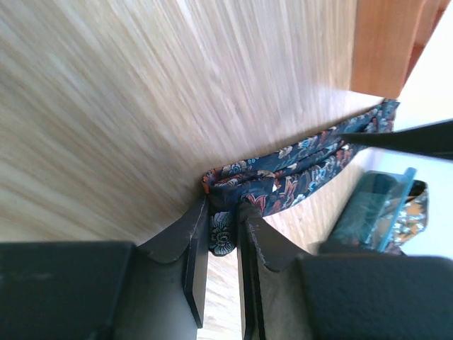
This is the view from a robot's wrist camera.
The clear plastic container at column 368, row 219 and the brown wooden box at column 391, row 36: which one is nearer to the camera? It's the brown wooden box.
